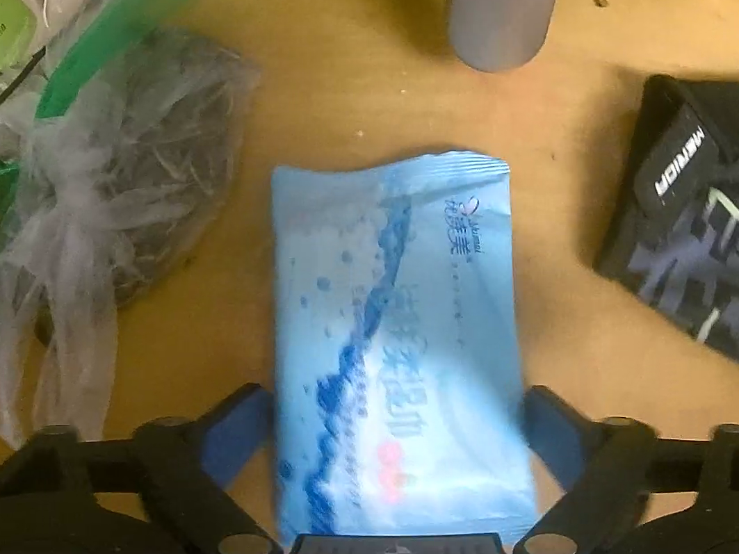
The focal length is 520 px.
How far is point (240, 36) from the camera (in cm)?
18.7
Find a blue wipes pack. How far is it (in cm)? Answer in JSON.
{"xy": [398, 356], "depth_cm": 14.7}
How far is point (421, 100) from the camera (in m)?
0.178
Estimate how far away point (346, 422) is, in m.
0.141
